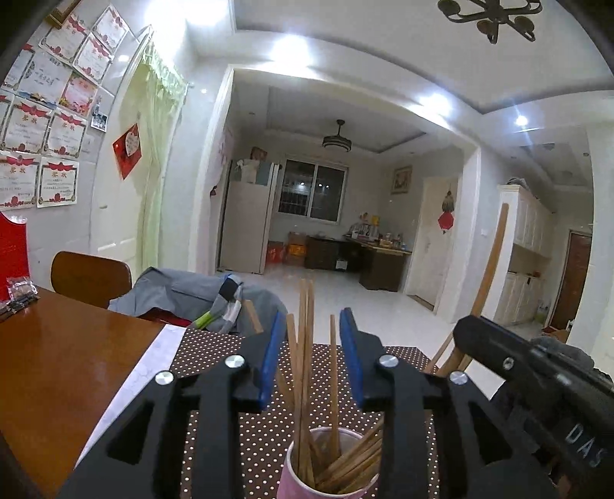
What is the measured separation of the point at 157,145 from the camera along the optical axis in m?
1.478

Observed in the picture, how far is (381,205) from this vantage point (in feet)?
15.874

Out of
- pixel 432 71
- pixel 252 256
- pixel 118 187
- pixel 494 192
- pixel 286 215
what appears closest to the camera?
pixel 118 187

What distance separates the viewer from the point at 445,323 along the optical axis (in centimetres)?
254.5

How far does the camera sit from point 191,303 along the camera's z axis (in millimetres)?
574

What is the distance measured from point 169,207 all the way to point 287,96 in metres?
2.212

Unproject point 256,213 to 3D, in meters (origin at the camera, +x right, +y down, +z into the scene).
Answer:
(-0.772, -0.636, 3.394)

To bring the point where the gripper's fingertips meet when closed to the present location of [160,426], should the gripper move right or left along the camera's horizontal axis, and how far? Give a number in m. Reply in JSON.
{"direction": "left", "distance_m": 0.043}

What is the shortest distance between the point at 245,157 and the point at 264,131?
813 millimetres

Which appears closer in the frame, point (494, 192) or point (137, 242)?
point (137, 242)

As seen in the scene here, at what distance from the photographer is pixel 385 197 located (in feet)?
15.430

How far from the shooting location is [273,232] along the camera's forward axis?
15.440 ft

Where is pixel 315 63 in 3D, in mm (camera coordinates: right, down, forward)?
(64, -1842, 1709)

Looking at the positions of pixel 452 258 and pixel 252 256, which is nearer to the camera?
pixel 452 258

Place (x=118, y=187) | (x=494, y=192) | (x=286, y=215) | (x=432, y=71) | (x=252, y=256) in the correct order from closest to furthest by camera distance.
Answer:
1. (x=118, y=187)
2. (x=432, y=71)
3. (x=494, y=192)
4. (x=252, y=256)
5. (x=286, y=215)

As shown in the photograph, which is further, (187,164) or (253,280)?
(253,280)

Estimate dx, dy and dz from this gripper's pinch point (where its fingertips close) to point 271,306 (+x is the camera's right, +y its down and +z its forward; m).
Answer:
(-0.098, 0.094, 0.470)

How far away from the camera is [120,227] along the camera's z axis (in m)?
1.313

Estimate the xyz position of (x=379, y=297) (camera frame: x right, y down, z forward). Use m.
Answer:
(1.031, 0.596, 3.304)

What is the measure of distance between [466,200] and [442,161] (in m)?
0.948

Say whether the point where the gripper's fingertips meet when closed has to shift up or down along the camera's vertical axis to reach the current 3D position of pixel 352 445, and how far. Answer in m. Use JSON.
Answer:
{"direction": "down", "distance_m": 0.137}

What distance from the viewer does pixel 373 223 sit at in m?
4.836

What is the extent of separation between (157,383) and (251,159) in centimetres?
387.3

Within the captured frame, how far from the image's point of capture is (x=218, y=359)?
39.8 centimetres

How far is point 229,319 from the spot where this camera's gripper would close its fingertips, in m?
0.482

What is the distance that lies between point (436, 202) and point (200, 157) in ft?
11.213

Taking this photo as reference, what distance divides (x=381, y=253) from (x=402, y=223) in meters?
0.915
